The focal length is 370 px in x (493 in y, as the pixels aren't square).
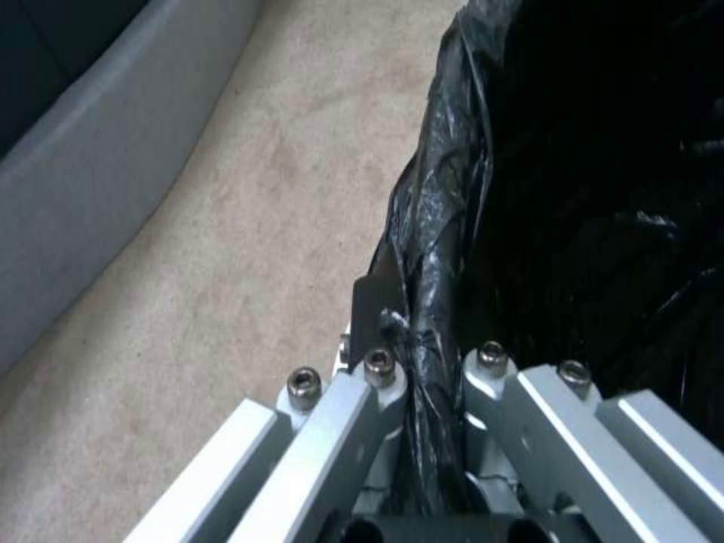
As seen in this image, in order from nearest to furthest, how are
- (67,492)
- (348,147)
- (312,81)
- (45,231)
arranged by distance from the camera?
(67,492)
(45,231)
(348,147)
(312,81)

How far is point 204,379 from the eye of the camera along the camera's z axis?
0.489 m

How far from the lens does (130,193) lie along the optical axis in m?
0.597

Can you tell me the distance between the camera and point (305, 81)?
0.779 meters

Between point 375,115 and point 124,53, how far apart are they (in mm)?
406

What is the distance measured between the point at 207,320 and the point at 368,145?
13.58 inches

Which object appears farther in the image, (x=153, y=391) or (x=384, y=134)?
(x=384, y=134)

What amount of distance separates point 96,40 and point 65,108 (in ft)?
0.308

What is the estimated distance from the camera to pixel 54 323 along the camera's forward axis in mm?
569

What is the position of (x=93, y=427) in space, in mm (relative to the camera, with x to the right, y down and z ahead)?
(-352, 149, 480)

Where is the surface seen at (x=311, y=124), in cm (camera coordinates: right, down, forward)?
(-9.8, -21.9, 70.9)

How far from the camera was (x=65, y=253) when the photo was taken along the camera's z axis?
53.9 cm

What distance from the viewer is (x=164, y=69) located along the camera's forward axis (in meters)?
0.606

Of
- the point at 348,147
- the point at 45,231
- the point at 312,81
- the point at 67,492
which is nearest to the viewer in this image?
the point at 67,492

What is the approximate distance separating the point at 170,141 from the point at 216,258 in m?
0.200

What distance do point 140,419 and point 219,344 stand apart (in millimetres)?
119

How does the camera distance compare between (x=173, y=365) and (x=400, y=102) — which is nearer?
(x=173, y=365)

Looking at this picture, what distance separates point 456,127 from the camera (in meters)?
0.139

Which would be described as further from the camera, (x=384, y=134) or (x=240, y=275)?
(x=384, y=134)

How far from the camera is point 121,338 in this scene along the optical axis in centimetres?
54.0

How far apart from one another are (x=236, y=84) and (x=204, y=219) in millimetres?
303

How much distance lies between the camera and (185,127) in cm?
68.4

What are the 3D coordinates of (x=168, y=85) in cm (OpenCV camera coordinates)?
(-32.8, -24.2, 62.0)
